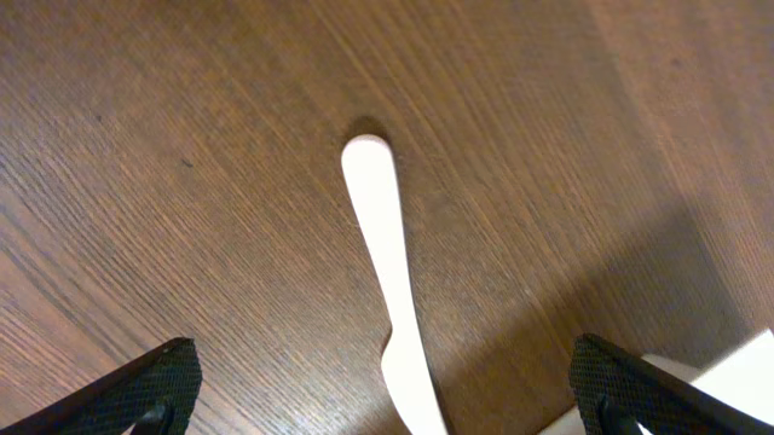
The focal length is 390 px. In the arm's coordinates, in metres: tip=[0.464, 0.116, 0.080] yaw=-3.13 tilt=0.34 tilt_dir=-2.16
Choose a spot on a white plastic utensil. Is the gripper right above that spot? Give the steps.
White plastic utensil: pixel (367, 156)
Going straight down, the gripper lands at: (347, 258)
Error right in the picture ≈ 0.009 m
Error up in the picture ≈ 0.046 m
Picture right, in the arm's axes = (cos(yaw), sin(yaw)) = (cos(-3.13), sin(-3.13)) = (-1.000, -0.012)
Picture up, in the arm's axes = (-sin(yaw), cos(yaw)) = (0.012, -1.000)
Move = error right * picture right + error up * picture up = 0.009 * (-1.000, -0.012) + 0.046 * (0.012, -1.000) = (-0.008, -0.046) m
Target = tip + move = (0.464, 0.116) + (-0.008, -0.046) = (0.456, 0.070) m
Length of the move = sqrt((-0.008)^2 + (-0.046)^2) = 0.047 m
Lined up (within 0.02 m)? 0.047 >= 0.02, so no
